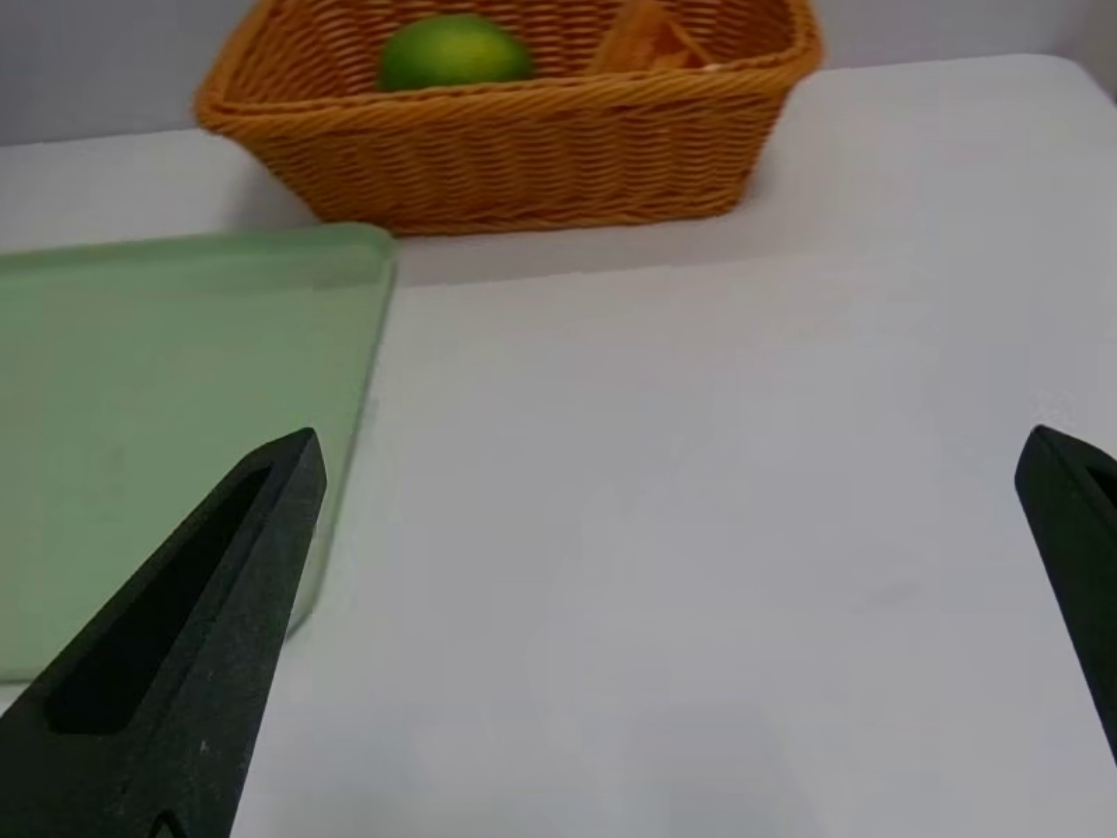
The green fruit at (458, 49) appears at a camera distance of 47.4 centimeters.
